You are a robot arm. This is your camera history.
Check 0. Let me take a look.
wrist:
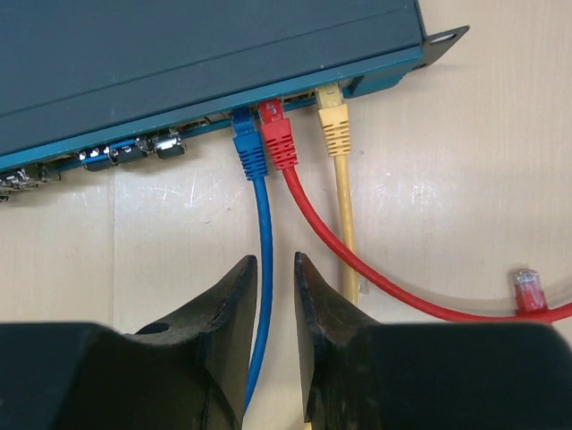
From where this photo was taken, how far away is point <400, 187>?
7.5 inches
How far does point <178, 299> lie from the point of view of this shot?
7.5 inches
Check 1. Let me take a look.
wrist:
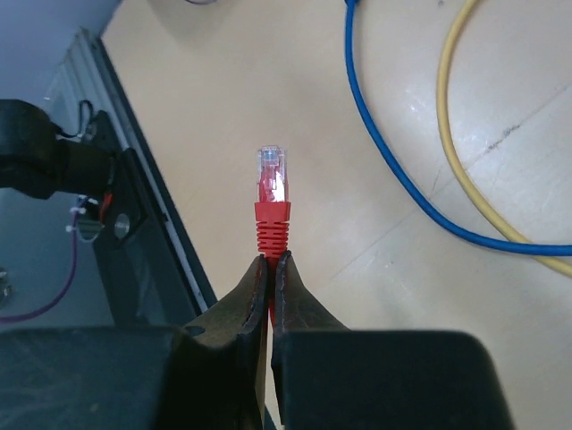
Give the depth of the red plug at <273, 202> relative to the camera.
5.4 inches
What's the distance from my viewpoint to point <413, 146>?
9.2 inches
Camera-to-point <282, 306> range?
3.5 inches
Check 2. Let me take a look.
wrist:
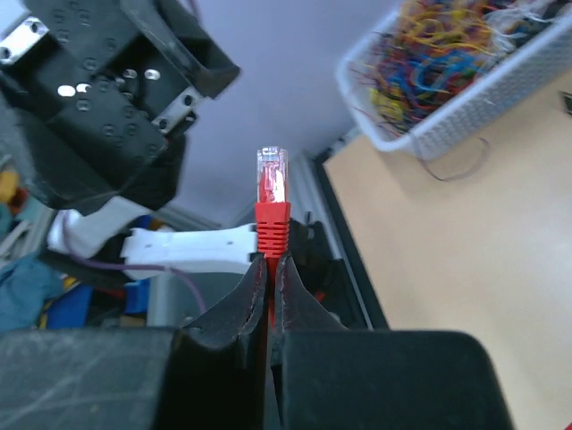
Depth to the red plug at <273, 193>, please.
5.4 inches
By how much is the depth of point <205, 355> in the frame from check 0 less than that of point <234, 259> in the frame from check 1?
9.8 inches
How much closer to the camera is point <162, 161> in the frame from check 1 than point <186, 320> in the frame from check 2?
15.2 inches
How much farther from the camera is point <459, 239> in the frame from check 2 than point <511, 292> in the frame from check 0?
10.0 inches
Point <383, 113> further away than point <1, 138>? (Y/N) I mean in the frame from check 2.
Y
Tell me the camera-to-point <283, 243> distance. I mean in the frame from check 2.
5.5 inches
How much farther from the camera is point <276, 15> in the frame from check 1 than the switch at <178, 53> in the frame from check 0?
6.8 inches
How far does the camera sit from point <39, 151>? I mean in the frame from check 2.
5.7 inches
